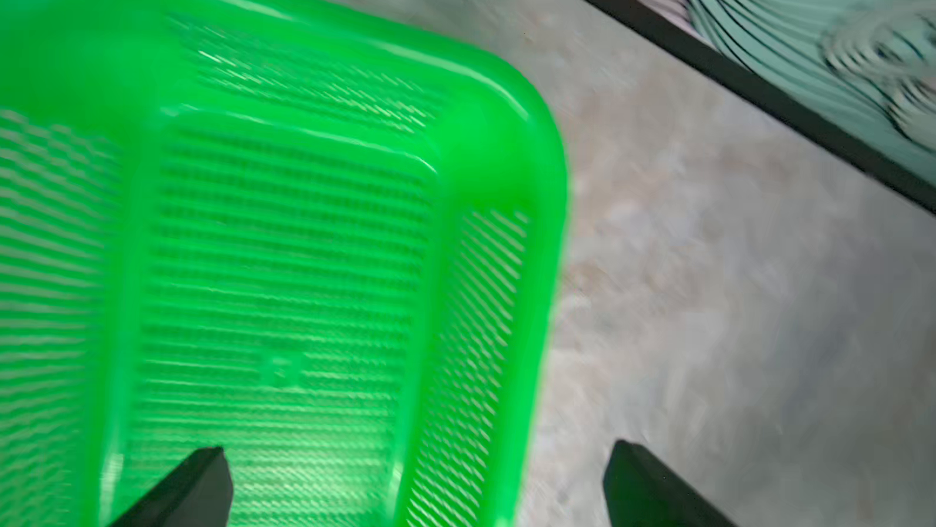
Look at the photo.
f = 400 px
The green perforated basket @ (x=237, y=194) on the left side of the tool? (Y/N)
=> Y
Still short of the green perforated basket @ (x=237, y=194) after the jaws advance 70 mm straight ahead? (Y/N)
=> Y
